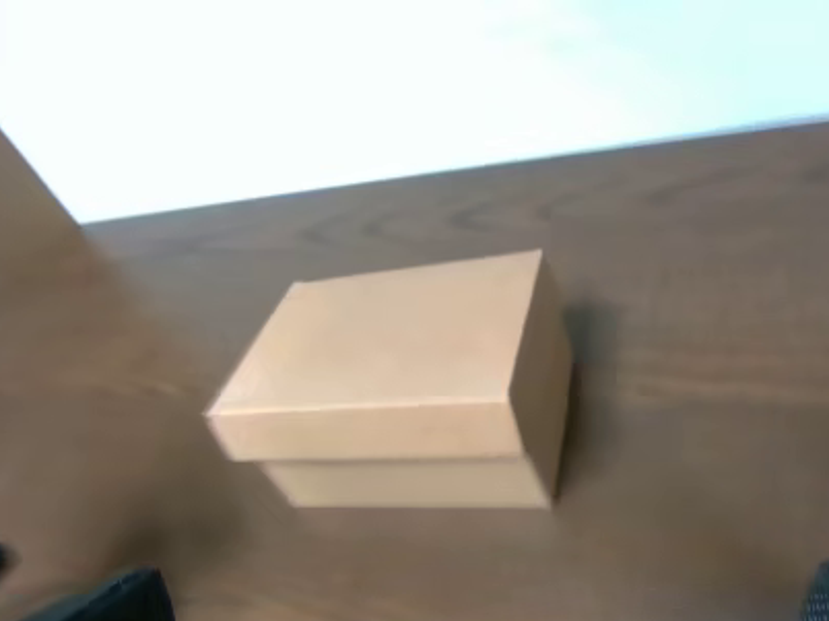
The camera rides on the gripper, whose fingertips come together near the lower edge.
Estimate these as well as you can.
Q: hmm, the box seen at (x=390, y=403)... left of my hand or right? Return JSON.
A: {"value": "left"}
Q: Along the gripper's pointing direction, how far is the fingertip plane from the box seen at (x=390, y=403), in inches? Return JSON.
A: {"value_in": 9.9}
